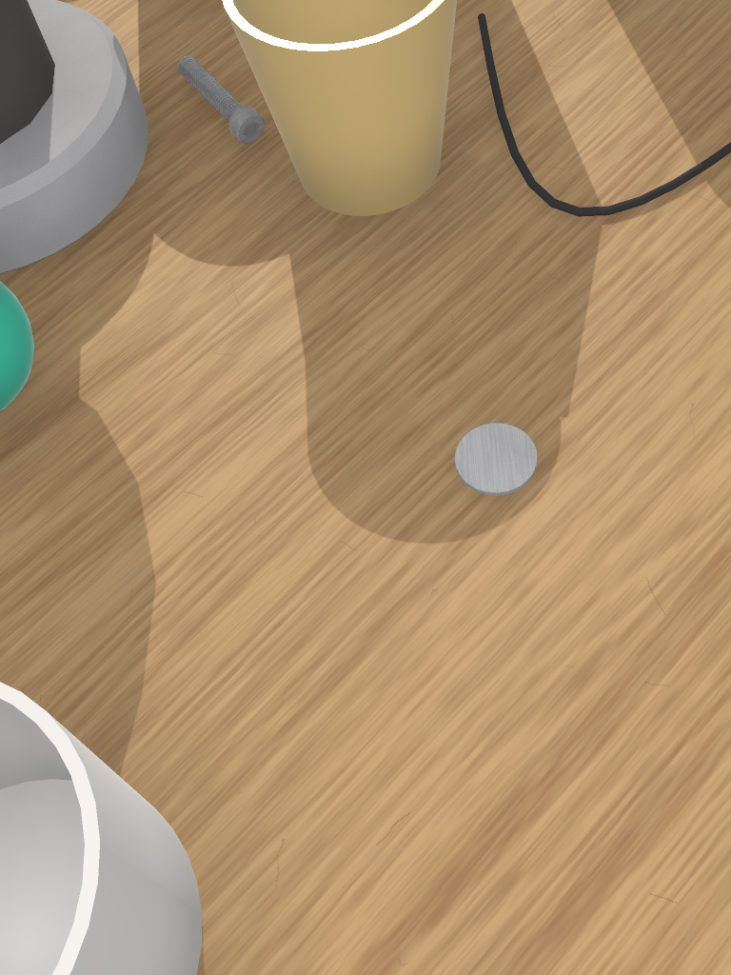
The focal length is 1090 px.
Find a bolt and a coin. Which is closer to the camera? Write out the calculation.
Bolt: pixel (223, 101), depth ≈ 41.2 cm
Coin: pixel (496, 459), depth ≈ 32.6 cm
Depths: 32.6 < 41.2
Answer: coin
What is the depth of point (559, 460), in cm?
32.6
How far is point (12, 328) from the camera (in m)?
0.33
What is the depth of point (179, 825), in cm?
28.4
